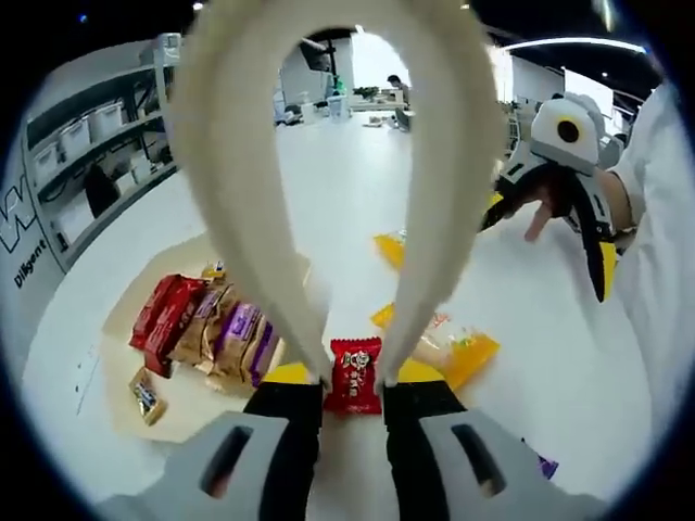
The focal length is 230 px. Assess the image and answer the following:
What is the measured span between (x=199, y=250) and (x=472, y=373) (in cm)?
26.2

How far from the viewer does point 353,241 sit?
222 millimetres

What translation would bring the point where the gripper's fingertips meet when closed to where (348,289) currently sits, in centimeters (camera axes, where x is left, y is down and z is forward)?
(0.1, -2.8, 5.2)

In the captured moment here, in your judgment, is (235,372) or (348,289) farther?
(348,289)

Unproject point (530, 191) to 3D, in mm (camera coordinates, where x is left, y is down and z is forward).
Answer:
(-184, -71, 176)

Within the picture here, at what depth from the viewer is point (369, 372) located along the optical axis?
4.06 inches

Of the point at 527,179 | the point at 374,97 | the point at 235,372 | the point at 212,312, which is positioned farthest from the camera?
the point at 374,97

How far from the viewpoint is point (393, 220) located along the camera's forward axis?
0.25 m

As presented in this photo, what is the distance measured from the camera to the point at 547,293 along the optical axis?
147mm

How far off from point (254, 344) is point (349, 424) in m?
0.07

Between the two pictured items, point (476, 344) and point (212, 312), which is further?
point (212, 312)

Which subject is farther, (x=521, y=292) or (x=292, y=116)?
(x=292, y=116)

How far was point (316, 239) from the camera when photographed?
0.753ft

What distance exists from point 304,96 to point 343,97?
0.23 m

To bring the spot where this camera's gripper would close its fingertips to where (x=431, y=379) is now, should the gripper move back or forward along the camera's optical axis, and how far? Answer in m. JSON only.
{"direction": "back", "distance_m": 0.040}

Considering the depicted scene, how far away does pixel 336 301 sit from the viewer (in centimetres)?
16.8

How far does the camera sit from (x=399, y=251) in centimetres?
18.9

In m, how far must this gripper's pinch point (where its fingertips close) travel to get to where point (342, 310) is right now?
0.04

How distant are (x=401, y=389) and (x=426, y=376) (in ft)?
0.06

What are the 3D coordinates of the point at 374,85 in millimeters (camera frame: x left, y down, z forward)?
(-389, -3141, 3222)

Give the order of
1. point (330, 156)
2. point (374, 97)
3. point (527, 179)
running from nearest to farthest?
point (527, 179) → point (330, 156) → point (374, 97)

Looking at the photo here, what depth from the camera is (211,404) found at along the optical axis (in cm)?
10.0

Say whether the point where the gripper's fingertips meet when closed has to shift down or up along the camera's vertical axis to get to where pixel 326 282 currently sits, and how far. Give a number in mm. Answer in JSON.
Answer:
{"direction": "up", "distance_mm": 33}

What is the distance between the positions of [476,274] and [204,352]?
0.21 m

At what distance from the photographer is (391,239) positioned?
19.9cm

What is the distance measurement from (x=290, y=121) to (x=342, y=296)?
130.7 centimetres

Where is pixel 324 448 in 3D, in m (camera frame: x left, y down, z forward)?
(0.015, 0.099, 0.089)
